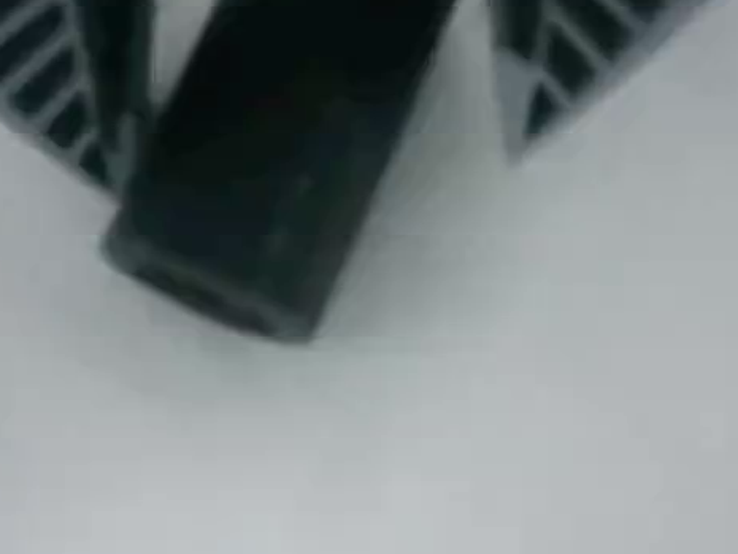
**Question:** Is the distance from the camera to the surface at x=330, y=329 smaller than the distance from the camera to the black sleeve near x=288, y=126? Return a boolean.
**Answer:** False

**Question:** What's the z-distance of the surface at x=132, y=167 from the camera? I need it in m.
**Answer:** ~0.105 m.

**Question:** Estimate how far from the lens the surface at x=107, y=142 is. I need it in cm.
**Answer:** ~9.4 cm.

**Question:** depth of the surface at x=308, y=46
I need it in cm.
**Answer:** ~9.8 cm.

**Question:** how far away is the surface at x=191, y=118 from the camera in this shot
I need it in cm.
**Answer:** ~10.1 cm.

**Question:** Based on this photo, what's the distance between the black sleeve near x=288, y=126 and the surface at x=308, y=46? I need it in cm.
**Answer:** ~1.1 cm.

